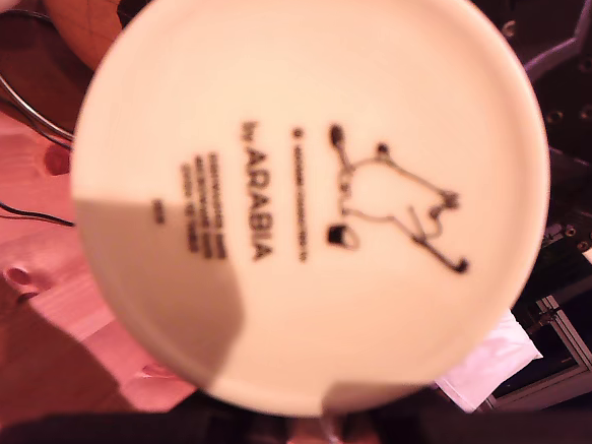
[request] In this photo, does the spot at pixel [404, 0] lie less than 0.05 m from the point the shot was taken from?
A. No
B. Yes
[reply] A. No
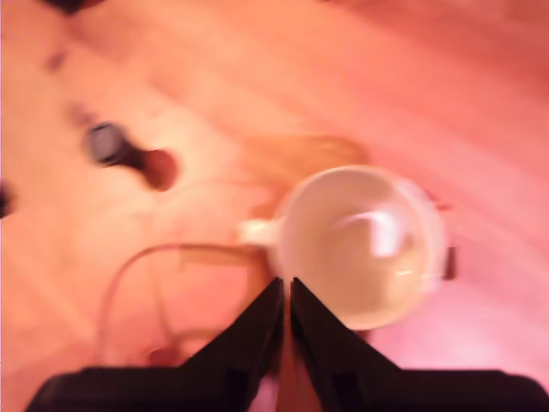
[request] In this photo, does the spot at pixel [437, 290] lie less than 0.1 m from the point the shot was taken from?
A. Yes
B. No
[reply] B. No
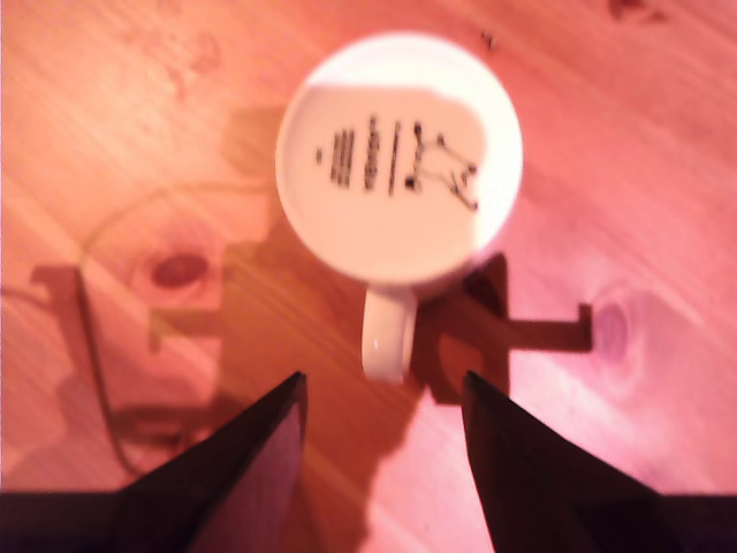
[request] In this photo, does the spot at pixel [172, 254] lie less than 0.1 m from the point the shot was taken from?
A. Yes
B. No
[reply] B. No
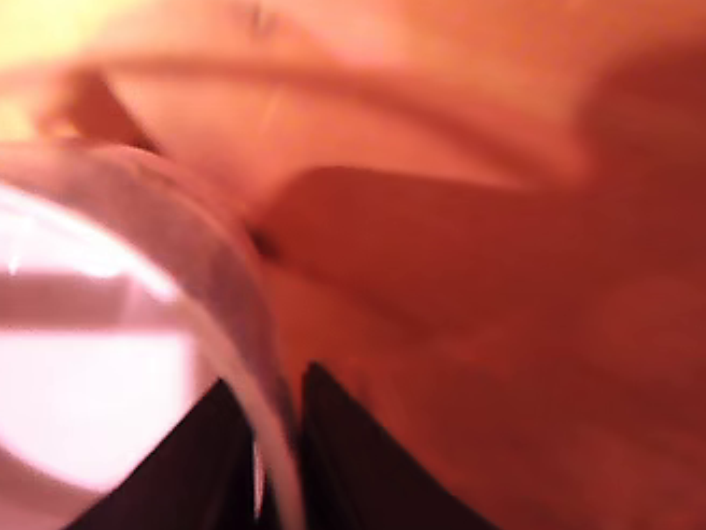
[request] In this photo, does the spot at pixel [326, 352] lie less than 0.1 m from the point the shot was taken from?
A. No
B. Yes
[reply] A. No
